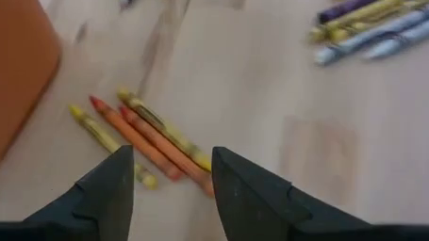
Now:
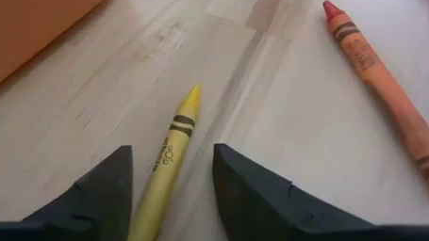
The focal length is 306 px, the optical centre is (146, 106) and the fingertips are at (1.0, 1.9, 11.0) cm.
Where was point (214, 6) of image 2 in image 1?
[121, 53]
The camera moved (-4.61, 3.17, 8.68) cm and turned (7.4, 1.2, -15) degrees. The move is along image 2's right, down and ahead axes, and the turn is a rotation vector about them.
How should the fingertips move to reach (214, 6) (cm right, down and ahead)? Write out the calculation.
In image 1: (121, 53)
Lens distortion: small
Without the rotation = (121, 53) rotated by (-7.4, -1.2, 15) degrees = (124, 87)
Parallax in x = 124 - 214 = -90 px
Pixels from centre = 124 - 146 = -22 px
Depth = (focal length * move right - pixels from centre * move ahead) / parallax = (306 * (-4.61) - (-22) * 8.68) / (-90) = (-1410.66 - (-190.96)) / (-90) = -1219.7 / (-90) = 13.6 cm
Right of the camera = (x - centre x) * depth / focal length = (214 - 146) * 13.6 / 306 = 3.0 cm
Down from the camera = (y - centre y) * depth / focal length = (6 - 106) * 13.6 / 306 = -4.4 cm
Offset = (right, down, depth) - fingertips = (3.0, -4.4, 13.6) - (1.0, 1.9, 11.0) = (2.0, -6.3, 2.6) cm
Between the fingers? no
